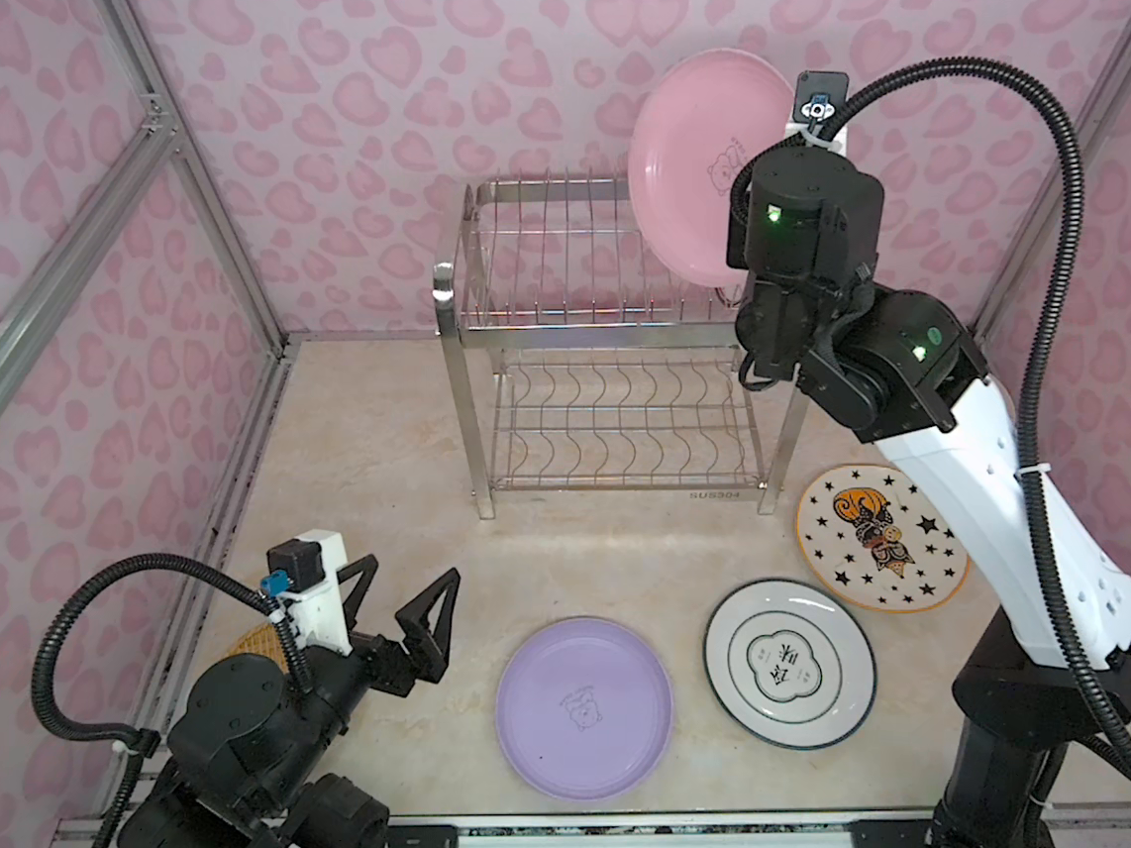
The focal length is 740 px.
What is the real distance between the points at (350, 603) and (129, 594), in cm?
42.3
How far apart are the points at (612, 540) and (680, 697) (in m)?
0.218
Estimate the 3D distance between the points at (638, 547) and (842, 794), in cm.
35.9
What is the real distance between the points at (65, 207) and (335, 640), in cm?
59.1
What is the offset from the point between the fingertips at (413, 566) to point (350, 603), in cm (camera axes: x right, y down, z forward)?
-5.7, 3.4, 0.2
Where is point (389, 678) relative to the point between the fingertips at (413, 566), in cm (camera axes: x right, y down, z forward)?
0.2, 6.6, -8.6
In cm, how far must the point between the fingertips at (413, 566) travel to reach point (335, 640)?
11.1
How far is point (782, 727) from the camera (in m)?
0.820
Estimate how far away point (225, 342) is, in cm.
113.5
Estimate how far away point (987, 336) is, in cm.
124.7
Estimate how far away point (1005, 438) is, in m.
0.429
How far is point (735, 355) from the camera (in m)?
1.134
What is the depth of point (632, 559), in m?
0.974
